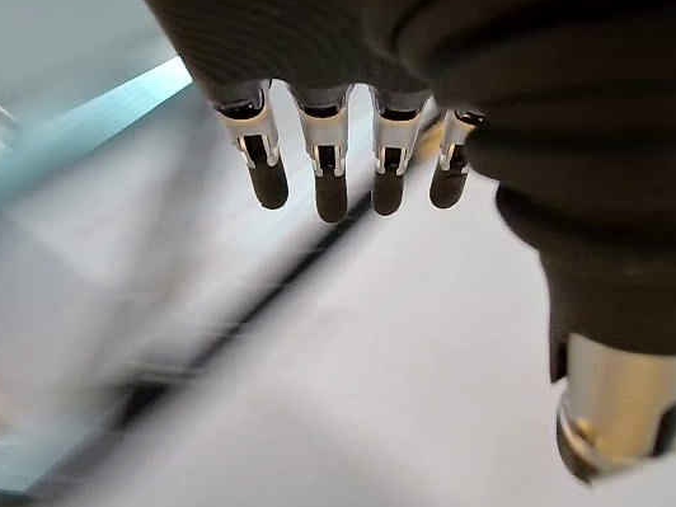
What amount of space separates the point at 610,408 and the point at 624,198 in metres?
0.04

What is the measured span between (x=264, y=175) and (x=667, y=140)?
0.15m

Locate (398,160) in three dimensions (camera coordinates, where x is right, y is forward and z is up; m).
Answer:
(0.026, 0.161, 0.039)

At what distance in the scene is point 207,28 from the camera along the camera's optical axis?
0.08 meters

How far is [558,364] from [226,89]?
0.352 feet

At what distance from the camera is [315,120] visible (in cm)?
14.2

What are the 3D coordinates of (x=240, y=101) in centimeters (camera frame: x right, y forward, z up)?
(-2.9, 11.9, 4.6)

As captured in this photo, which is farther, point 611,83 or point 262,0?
point 262,0

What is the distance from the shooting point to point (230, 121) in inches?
5.39

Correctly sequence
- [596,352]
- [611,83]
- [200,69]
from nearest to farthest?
[611,83] < [596,352] < [200,69]

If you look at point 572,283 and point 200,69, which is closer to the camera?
point 572,283

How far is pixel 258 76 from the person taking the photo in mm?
90

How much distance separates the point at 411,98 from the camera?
113 mm

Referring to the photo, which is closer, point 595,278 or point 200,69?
point 595,278

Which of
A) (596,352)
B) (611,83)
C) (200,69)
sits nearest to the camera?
(611,83)

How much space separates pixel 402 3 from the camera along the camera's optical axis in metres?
0.06

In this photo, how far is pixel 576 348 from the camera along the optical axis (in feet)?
0.21

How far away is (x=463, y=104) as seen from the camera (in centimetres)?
6.3

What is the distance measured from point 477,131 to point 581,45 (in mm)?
23

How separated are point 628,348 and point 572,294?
12 mm

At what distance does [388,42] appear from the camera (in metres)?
0.07

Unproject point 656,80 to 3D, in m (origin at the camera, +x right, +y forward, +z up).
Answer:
(0.035, 0.040, 0.019)

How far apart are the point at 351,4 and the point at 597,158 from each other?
45 mm
